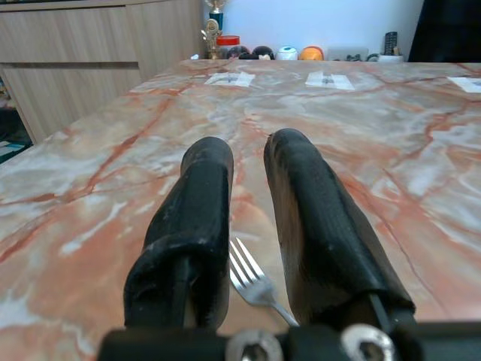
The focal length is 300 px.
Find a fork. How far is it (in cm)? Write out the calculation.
Position in the image: (244, 271)
Opposite edges: (242, 297), (268, 278)
Span in pixels = sqrt((268 - 242)^2 + (297 - 278)^2) = 32 px
Real span: about 2.4 cm
Distance = focal length * real span / span in pixels = 300 * 2.4 / 32 = 22.5 cm
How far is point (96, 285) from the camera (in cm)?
22.6
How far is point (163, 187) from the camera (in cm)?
33.0
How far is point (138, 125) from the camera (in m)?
0.48
